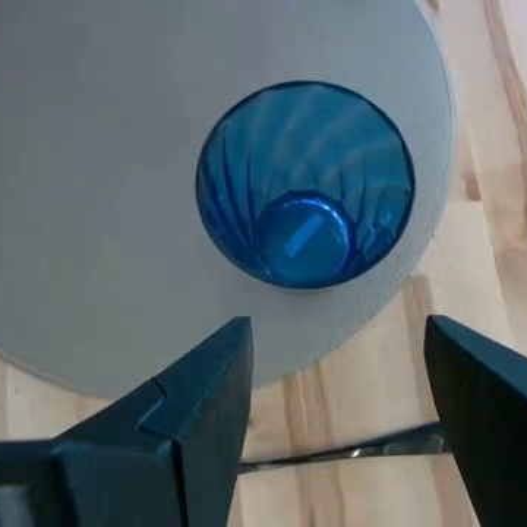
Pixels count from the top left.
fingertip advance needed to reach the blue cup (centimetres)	20
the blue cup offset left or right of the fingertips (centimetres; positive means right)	-1
